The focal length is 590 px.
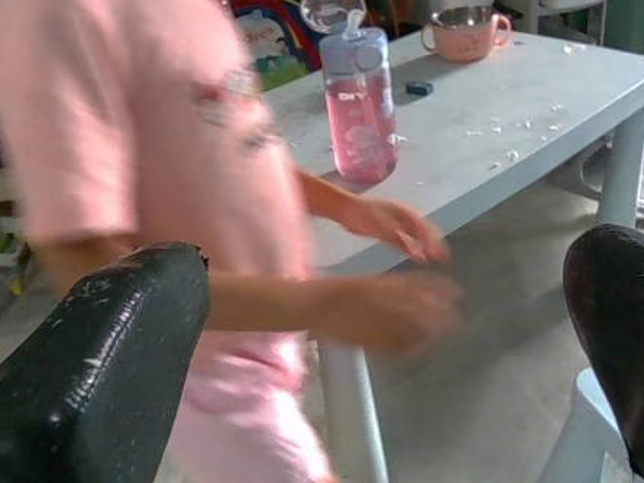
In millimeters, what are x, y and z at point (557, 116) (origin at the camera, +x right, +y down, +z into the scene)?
(333, -177, 815)

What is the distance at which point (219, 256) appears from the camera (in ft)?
1.729

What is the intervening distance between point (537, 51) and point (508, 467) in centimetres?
69.8

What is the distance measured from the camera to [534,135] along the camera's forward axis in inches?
30.81

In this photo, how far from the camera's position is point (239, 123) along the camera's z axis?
1.738 ft

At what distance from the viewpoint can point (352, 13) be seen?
0.664 meters

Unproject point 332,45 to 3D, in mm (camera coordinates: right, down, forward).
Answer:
(12, -223, 671)

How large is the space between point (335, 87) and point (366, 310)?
33.7 cm

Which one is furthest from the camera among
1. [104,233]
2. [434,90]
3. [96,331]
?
[434,90]

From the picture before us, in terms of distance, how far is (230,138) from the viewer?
0.520m

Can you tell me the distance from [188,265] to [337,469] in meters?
0.817

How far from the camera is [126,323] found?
7.3 cm

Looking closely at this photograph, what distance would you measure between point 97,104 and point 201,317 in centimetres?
37.6

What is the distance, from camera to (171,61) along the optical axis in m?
0.477

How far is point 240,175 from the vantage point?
52.9cm

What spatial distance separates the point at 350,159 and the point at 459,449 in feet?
1.664

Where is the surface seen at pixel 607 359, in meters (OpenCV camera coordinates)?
(0.045, 0.019, 0.090)

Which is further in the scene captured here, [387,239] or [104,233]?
[387,239]

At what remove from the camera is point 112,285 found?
0.079 meters

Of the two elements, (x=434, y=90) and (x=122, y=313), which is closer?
(x=122, y=313)

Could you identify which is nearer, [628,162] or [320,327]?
[320,327]

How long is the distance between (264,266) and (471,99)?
51.6 centimetres

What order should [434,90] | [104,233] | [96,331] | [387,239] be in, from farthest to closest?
[434,90] → [387,239] → [104,233] → [96,331]
